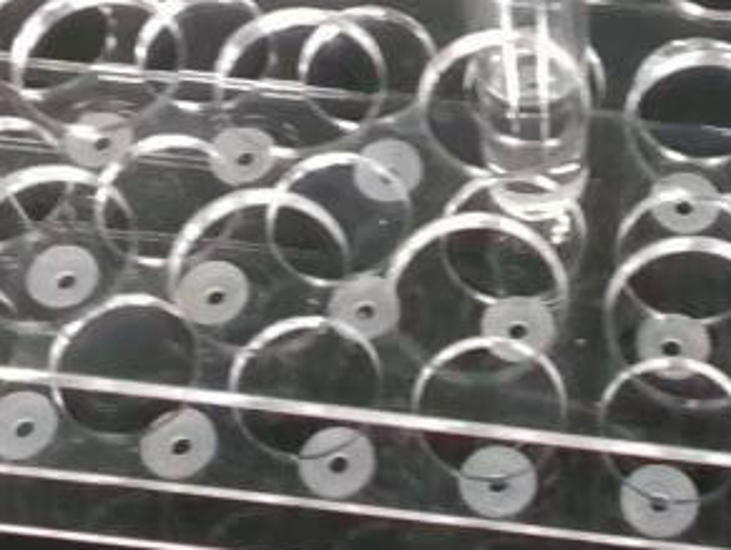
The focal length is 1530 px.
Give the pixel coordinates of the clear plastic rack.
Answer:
(448, 488)

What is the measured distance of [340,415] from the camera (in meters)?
0.233

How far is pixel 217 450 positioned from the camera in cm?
23.4

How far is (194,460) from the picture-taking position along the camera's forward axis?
0.234 m

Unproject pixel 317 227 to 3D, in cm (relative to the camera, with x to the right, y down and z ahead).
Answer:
(-0.8, -0.8, 24.8)

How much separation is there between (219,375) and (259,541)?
2.6 cm

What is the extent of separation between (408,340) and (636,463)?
0.131ft

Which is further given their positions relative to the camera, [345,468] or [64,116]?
[64,116]

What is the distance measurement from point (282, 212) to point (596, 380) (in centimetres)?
5.8

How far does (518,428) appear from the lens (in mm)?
230

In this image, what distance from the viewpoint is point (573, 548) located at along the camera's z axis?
22.3cm

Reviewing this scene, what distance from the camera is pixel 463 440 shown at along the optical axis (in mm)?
230

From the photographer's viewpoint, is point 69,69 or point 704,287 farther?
point 69,69

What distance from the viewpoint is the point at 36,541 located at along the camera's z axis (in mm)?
234

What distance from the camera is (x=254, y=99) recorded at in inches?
10.21

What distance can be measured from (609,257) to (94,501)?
87 millimetres

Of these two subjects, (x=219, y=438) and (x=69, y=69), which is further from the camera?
(x=69, y=69)

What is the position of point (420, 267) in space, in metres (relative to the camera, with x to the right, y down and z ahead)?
(0.009, -0.001, 0.243)
